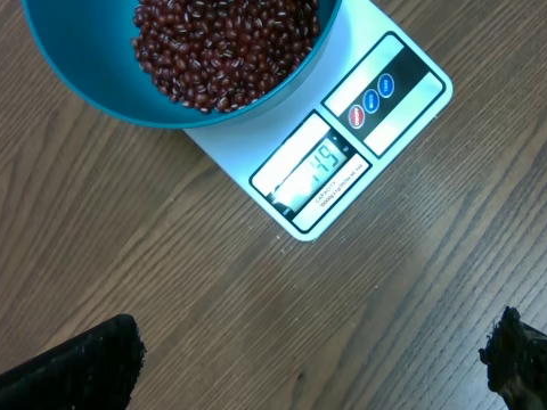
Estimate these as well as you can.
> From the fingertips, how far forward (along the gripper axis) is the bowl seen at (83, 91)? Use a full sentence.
The gripper's remaining advance to be level with the bowl seen at (83, 91) is 4.6in.
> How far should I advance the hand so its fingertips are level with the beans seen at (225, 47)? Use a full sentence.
In the pointing direction, the distance still to close between the jaws and the beans seen at (225, 47) is 6.6in.
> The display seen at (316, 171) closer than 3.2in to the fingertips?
no
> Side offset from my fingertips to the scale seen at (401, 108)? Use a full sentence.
The horizontal offset in the image from the tool tip to the scale seen at (401, 108) is 2.1in to the right.
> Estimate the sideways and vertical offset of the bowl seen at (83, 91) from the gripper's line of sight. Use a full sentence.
The gripper is lined up with the bowl seen at (83, 91) once it moves 4.7in to the left and 1.7in up.
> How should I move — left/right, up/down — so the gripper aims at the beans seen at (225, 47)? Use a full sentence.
Centering the claw on the beans seen at (225, 47) means moving it 2.3in to the left and 2.4in up.
